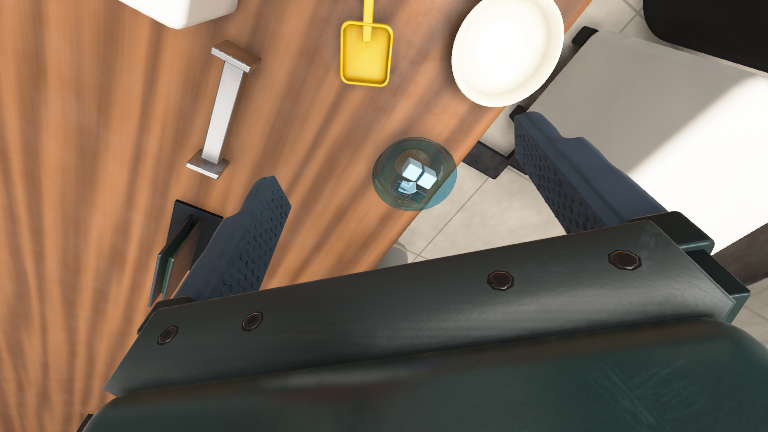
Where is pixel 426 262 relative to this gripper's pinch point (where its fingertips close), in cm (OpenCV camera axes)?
(0.5, 3.3, -8.4)

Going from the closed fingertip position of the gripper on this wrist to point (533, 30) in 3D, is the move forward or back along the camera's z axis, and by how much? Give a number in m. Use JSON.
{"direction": "forward", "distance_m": 0.183}

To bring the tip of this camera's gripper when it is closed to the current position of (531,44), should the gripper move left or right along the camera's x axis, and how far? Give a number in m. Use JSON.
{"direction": "right", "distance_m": 0.154}

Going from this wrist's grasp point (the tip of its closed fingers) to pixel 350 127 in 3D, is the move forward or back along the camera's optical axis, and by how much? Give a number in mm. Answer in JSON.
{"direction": "forward", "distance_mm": 260}

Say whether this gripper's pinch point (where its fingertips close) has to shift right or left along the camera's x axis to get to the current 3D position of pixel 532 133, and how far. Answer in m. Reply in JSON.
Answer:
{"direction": "right", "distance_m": 0.052}

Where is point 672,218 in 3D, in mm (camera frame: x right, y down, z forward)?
(65, 1, 72)

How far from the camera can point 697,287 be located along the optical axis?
0.158ft

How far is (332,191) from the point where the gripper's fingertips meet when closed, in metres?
0.33

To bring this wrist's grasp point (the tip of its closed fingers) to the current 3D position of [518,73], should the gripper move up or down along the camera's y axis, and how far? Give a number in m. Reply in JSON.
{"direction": "up", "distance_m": 0.136}

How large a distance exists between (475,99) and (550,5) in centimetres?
10.3

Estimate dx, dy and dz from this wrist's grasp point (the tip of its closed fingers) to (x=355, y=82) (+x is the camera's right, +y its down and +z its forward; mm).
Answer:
(-36, -128, 213)

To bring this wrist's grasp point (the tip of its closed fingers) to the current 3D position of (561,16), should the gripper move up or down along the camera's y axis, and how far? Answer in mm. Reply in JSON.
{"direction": "up", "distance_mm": 166}

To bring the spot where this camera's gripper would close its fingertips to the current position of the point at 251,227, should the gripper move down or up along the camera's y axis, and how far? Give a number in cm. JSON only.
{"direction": "down", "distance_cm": 2.8}

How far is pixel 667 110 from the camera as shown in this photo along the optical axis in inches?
24.73

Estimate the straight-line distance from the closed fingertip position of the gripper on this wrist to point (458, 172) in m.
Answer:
1.22

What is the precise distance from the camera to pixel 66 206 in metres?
0.49

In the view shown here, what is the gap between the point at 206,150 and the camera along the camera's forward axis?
1.339ft

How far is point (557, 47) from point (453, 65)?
0.10m

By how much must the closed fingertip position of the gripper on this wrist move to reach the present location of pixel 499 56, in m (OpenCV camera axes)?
(0.123, -0.152, 0.202)

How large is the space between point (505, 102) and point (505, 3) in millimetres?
94
